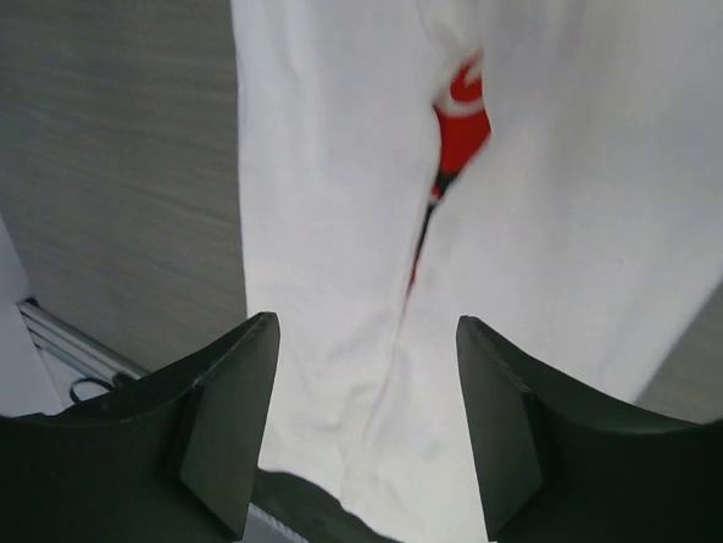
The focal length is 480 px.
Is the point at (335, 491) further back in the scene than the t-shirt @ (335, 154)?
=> yes
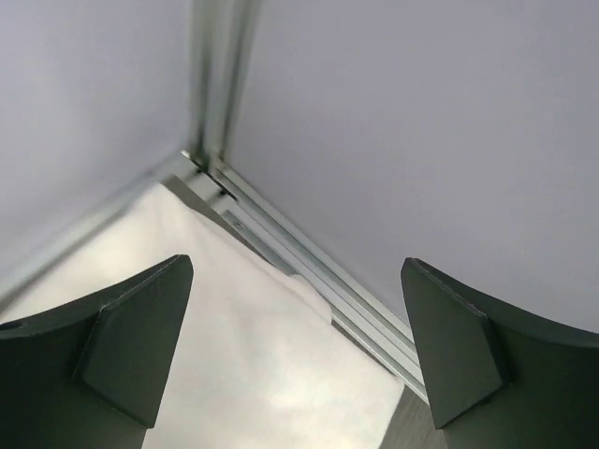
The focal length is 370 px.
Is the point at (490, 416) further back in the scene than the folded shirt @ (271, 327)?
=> no
